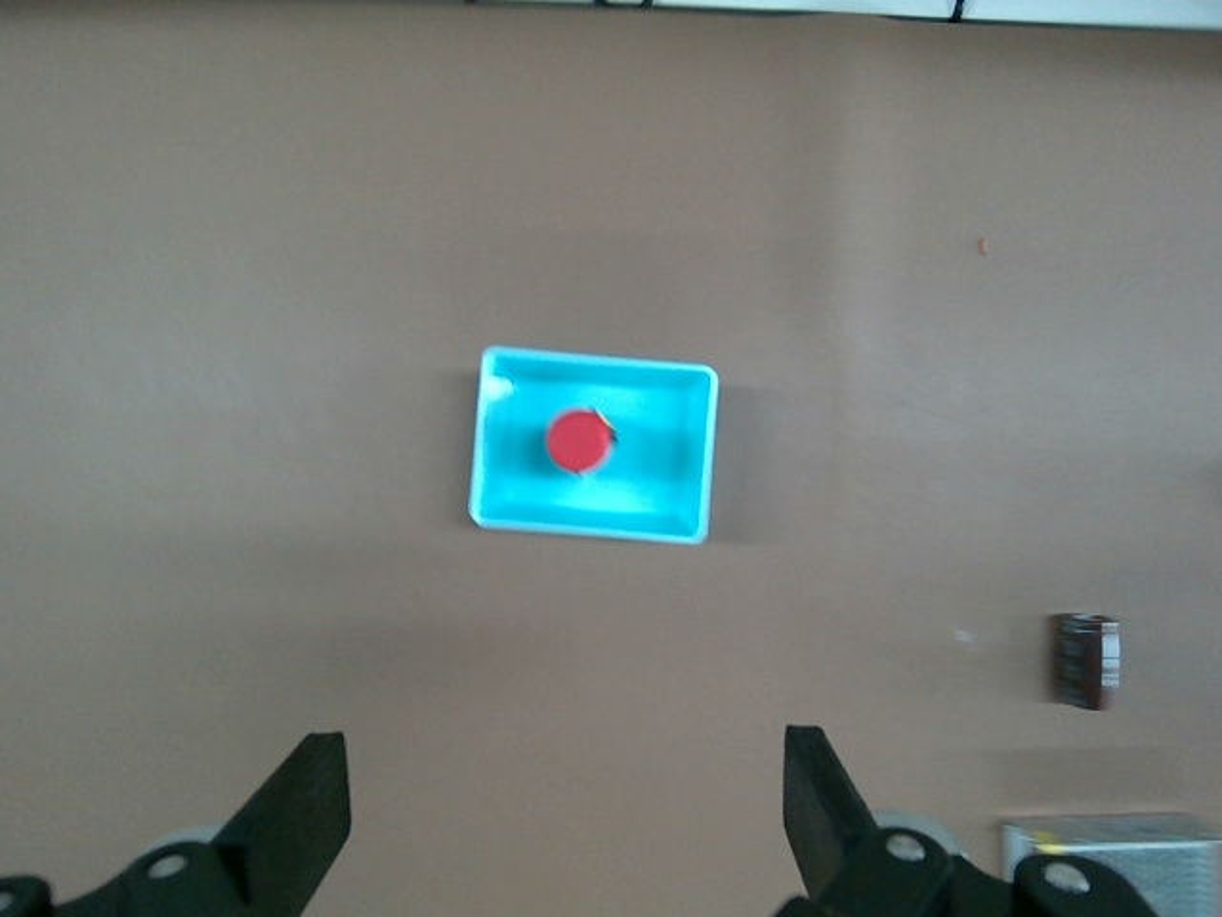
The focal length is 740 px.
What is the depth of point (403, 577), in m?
0.52
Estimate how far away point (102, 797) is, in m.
0.53
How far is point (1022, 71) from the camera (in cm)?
51.5
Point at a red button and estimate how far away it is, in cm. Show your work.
Position in the image: (579, 434)
Opposite edges: (556, 463), (602, 417)
Size in the image = √((602 - 556)² + (463 - 417)²) = 65 px
Actual size ≈ 3.9 cm
Depth = focal length · actual size / size in the image = 740 · 3.9 / 65 = 44.4 cm
